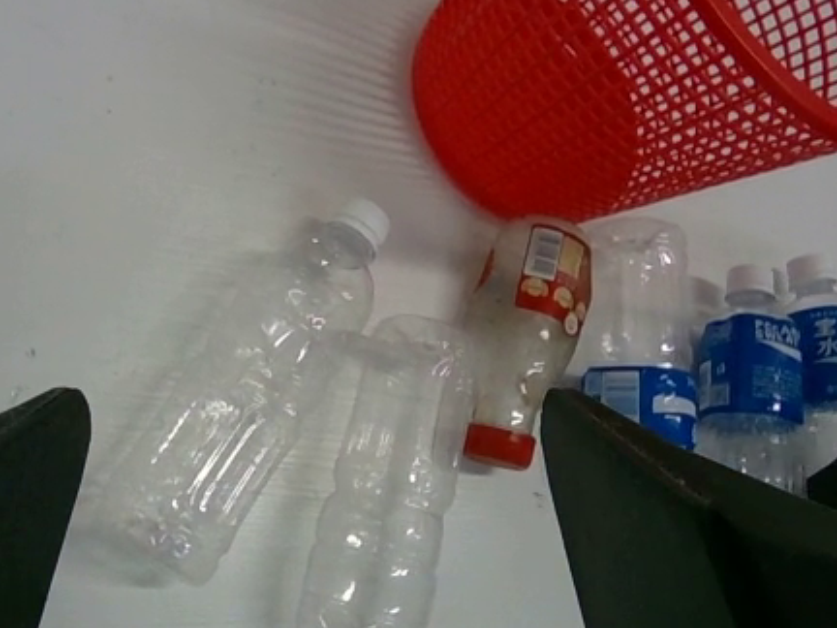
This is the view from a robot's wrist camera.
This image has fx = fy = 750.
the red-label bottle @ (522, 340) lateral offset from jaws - right: 115 mm
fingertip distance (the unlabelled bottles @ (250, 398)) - 234 mm
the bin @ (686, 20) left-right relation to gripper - right
